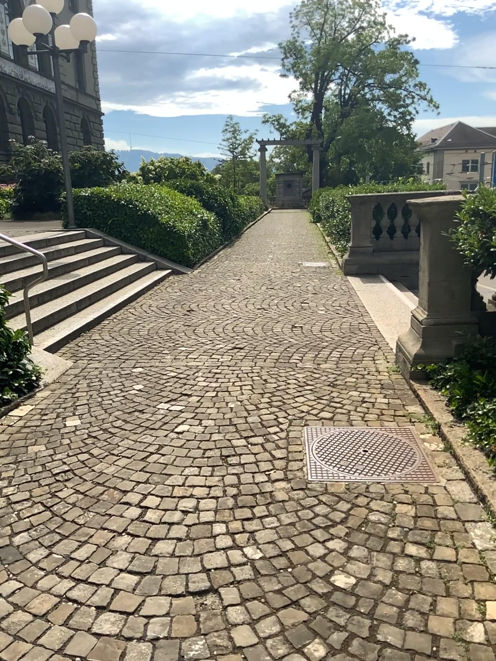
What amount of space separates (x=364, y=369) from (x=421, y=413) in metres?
0.83

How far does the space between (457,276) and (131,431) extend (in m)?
2.73

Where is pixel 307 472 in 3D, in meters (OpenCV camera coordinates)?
(0.33, 0.80, 2.96)

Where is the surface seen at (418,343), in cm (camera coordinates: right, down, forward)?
(138, 16, 441)

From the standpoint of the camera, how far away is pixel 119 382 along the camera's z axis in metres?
4.55

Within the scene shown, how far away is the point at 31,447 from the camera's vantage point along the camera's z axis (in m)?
3.37

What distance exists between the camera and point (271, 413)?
372 centimetres

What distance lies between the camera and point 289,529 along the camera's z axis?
2.48 meters

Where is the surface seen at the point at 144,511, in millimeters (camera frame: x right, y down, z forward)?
(-489, 900, 2629)

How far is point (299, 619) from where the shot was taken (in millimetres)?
1954

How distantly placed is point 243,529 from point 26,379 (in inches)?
101

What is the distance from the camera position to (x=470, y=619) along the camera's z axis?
1940 mm

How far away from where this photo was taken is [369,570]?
86.9 inches

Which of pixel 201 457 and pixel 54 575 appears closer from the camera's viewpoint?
pixel 54 575

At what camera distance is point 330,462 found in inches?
121

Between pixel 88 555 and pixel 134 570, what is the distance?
0.24 m

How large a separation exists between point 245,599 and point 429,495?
3.70 ft

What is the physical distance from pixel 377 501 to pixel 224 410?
139 cm

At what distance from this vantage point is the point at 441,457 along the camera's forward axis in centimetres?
311
